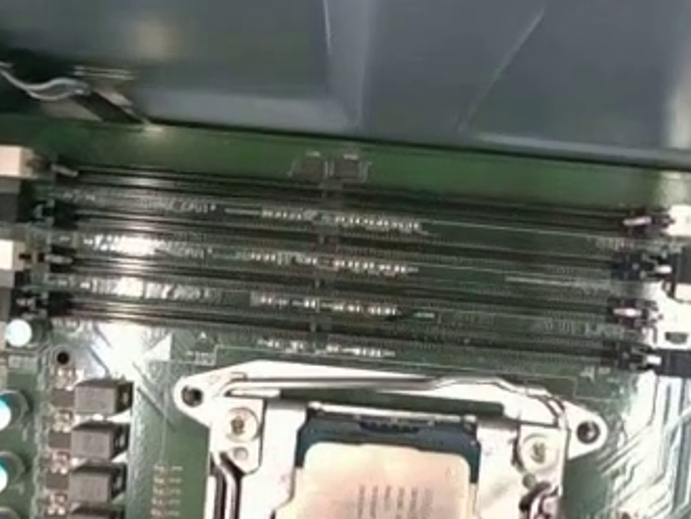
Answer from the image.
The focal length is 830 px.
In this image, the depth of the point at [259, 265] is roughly 7.8 in.
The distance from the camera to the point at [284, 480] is 7.5 in.
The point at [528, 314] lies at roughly 7.8 in from the camera.
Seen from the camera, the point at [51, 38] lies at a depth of 6.0 in.
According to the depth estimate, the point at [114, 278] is 7.8 in from the camera.
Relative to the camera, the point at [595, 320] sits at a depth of 7.7 in.
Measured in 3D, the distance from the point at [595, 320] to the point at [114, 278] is 4.5 in.
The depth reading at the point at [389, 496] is 7.5 in.
